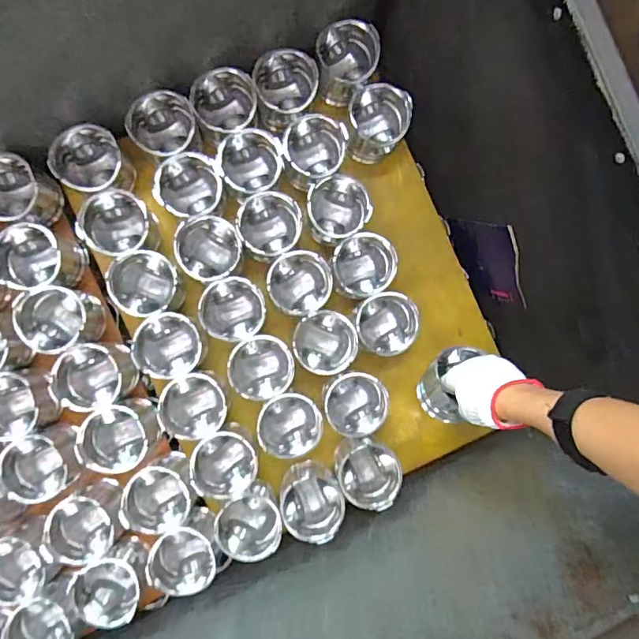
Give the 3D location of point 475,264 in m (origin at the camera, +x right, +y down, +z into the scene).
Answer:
(0.256, -0.090, 0.763)

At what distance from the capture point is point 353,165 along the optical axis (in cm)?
76.6

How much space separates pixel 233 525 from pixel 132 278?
0.391 metres

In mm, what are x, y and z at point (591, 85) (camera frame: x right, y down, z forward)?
(228, -197, 391)

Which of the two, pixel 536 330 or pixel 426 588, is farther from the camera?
pixel 536 330

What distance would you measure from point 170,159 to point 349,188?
0.257 m

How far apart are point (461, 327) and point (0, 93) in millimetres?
702

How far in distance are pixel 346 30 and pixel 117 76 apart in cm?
32.5

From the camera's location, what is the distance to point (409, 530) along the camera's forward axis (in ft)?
2.098

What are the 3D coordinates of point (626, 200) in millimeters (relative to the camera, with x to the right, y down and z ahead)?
(274, -106, 414)

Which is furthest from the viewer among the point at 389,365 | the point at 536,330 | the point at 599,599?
the point at 389,365

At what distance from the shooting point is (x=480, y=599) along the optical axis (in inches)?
18.36

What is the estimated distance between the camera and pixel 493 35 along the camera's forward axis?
510 mm

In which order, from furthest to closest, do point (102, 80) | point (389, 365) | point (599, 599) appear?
point (389, 365) → point (102, 80) → point (599, 599)

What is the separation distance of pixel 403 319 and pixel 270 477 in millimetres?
323

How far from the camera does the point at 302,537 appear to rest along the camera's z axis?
0.651 meters

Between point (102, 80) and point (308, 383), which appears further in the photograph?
point (308, 383)

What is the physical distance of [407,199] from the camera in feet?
2.475

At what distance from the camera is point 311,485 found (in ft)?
2.324

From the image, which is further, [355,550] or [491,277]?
[491,277]

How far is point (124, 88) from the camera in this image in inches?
25.22

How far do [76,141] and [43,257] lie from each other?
172 millimetres

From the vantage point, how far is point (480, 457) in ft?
2.382
